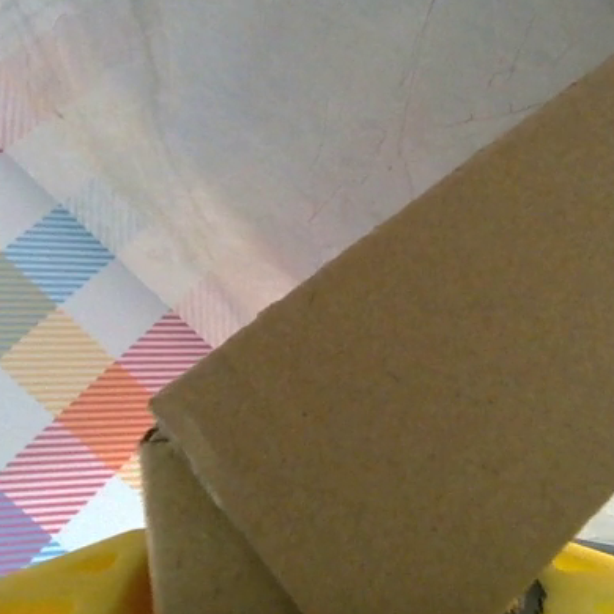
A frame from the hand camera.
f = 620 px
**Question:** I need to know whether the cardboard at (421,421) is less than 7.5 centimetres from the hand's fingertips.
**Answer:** Yes.

